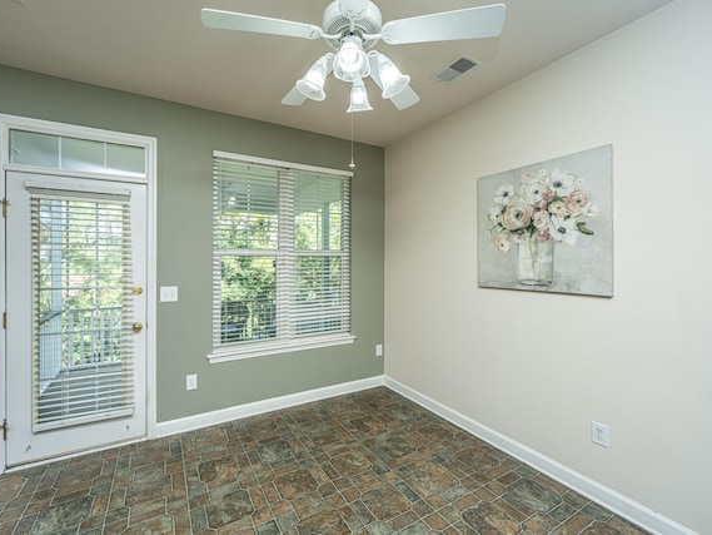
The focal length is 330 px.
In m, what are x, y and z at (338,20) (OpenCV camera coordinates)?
(-0.07, -0.92, 1.22)

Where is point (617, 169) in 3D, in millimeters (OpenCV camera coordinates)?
(1468, -551, 1925)

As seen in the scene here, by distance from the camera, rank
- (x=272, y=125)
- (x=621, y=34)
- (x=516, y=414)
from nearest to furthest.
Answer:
(x=621, y=34), (x=516, y=414), (x=272, y=125)

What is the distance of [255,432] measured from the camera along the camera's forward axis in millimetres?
2660

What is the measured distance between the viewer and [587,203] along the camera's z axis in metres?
2.03

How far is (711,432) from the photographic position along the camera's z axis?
164 cm

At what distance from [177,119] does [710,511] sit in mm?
4082

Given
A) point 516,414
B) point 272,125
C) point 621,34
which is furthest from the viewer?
point 272,125

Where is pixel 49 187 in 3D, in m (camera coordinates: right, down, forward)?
(-2.14, -0.56, 2.18)

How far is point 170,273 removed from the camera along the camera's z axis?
2.62m

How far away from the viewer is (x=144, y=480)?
2050 mm

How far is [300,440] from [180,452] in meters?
0.88

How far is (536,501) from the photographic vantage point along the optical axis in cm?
198

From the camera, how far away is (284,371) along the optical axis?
3.16 m

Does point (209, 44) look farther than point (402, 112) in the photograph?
No

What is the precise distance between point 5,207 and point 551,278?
366 centimetres

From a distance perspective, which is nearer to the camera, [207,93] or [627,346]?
[627,346]

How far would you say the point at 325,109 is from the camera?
279cm

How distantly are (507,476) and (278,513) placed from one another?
147 cm

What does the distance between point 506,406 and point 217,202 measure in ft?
9.40

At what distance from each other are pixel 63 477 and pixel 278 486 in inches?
56.2

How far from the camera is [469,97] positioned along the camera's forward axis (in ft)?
8.56

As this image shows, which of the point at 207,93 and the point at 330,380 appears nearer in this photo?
the point at 207,93
